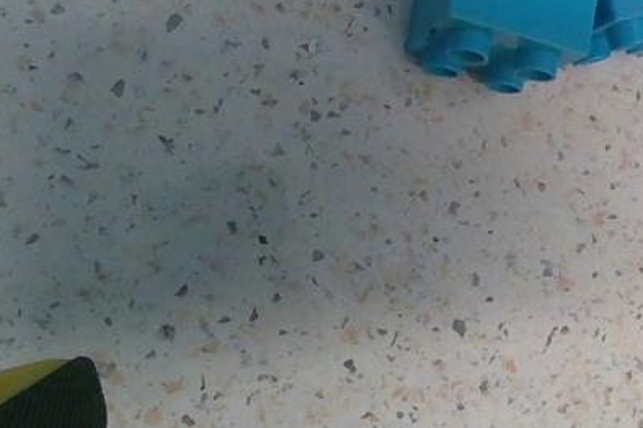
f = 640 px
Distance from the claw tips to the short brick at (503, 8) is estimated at 0.076 metres.
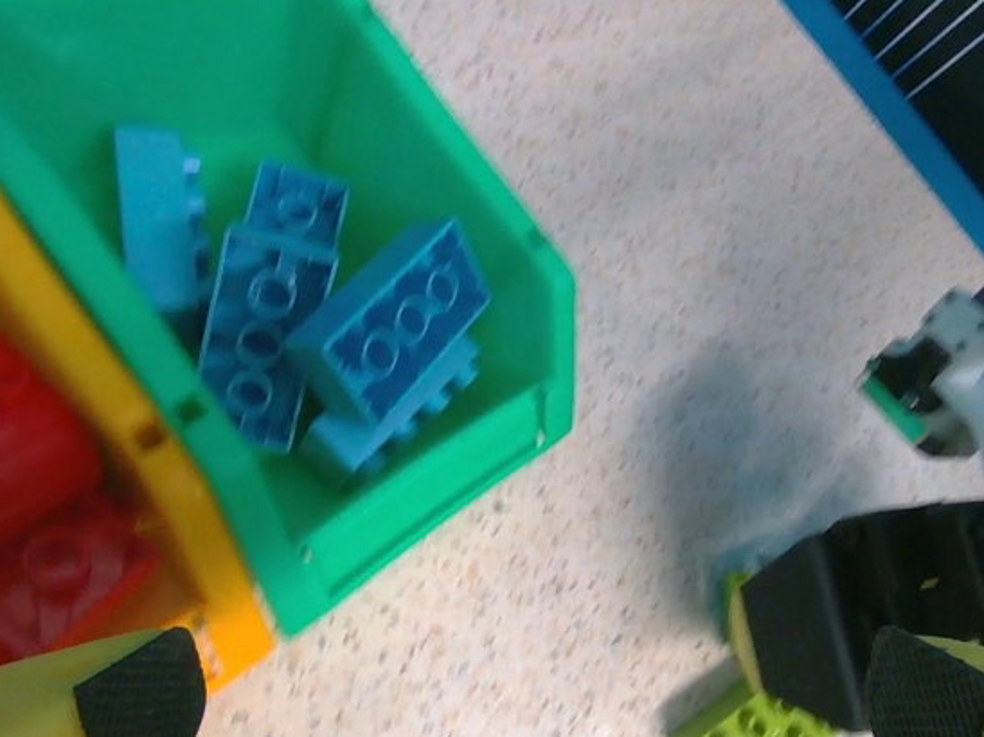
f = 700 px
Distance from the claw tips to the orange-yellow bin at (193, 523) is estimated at 0.099 metres.
